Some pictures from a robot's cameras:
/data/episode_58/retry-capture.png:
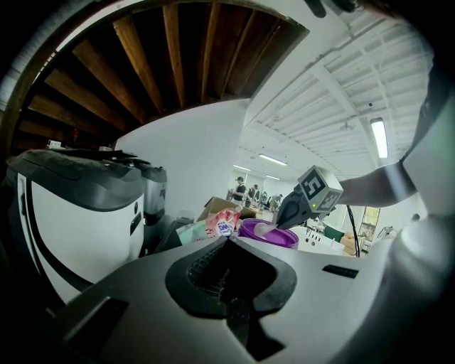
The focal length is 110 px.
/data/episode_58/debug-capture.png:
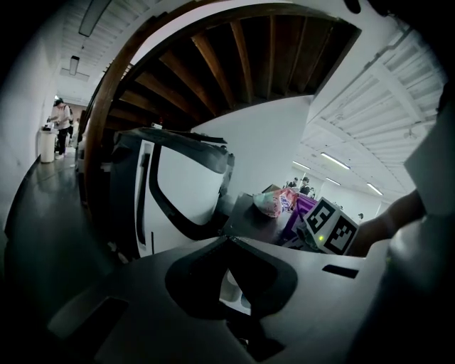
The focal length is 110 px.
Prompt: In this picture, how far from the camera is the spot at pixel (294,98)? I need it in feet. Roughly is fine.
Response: roughly 4ft

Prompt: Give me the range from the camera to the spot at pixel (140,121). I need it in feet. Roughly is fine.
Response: roughly 4ft

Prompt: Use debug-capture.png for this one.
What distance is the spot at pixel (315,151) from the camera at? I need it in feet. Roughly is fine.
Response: roughly 10ft

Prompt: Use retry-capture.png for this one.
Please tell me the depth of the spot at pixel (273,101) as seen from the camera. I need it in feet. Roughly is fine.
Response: roughly 4ft

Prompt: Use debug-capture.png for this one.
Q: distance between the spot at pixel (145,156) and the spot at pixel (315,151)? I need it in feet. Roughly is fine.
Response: roughly 15ft

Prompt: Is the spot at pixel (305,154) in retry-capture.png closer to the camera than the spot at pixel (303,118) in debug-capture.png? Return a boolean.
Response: false

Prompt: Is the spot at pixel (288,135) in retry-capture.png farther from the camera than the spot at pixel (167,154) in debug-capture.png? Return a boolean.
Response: true

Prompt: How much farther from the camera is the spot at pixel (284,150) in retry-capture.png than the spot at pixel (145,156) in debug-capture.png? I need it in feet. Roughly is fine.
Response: 9ft

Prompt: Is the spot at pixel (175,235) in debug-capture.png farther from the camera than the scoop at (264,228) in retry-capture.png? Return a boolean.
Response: true

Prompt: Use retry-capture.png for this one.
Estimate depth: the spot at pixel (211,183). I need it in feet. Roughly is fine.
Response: roughly 5ft

